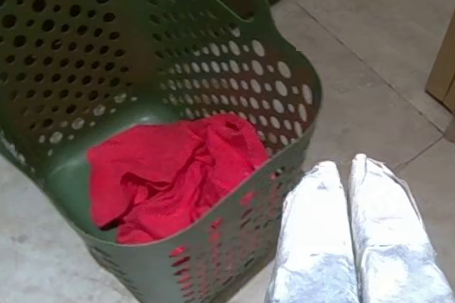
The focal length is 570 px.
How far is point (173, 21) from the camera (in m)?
0.70
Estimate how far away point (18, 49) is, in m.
0.65
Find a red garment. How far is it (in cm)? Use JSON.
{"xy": [173, 172], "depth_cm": 72.4}
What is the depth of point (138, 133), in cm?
81.1
